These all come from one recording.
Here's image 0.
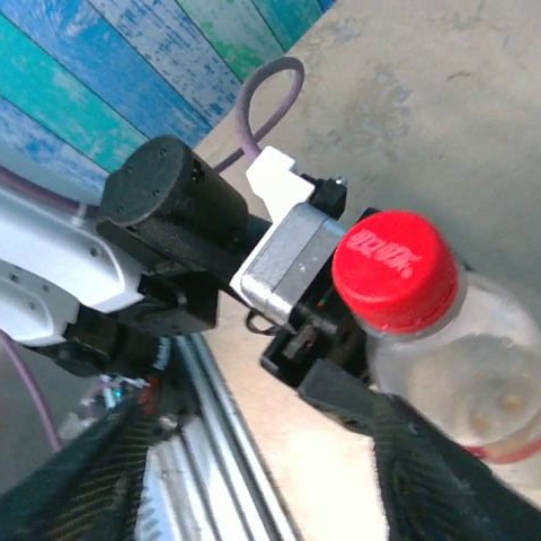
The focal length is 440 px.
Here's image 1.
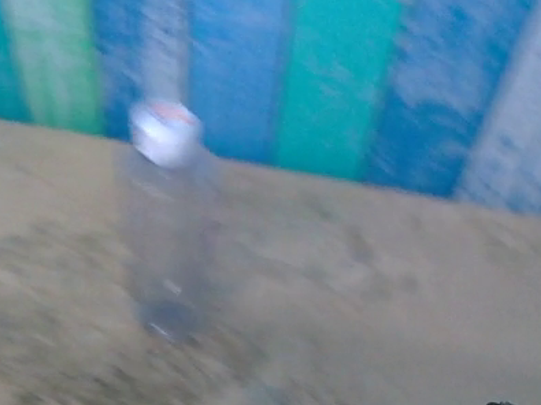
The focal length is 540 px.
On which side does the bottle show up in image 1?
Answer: left
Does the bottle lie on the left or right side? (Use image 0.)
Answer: right
